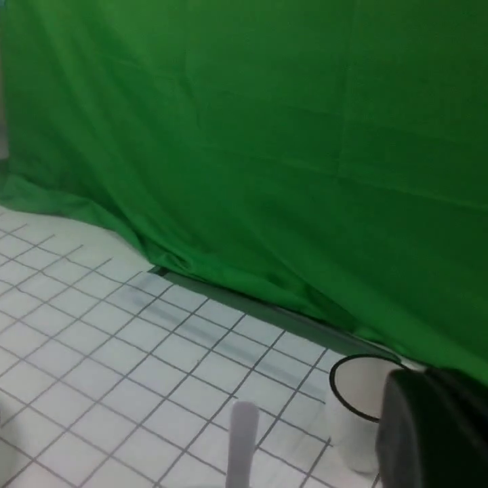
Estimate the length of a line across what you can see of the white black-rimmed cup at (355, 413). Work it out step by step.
Physical size: about 9.4 cm
Edges: (343, 460), (370, 355)
Size in the image = sqrt((370 - 343)^2 + (460 - 355)^2) = 108 px
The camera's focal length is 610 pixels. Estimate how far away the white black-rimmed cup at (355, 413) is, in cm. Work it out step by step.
Depth = focal length * physical size / size in the image = 610 * 9.4 / 108 = 53.1 cm
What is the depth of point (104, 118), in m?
0.790
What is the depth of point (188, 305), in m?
0.717
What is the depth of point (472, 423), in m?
0.098
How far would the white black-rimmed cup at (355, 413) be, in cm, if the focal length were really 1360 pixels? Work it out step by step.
Depth = focal length * physical size / size in the image = 1360 * 9.4 / 108 = 118.4 cm
